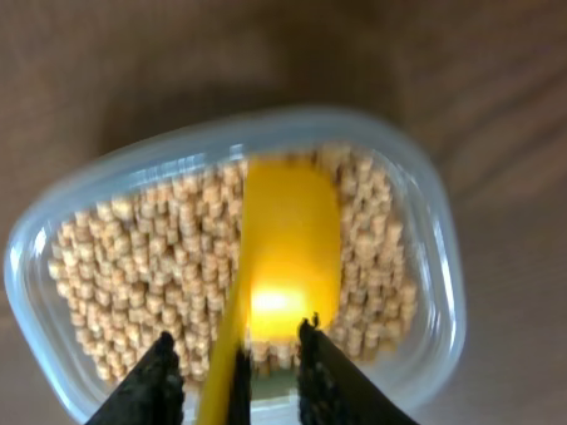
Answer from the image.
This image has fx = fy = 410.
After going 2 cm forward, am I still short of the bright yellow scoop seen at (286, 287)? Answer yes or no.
yes
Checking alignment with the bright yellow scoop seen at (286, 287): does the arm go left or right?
right
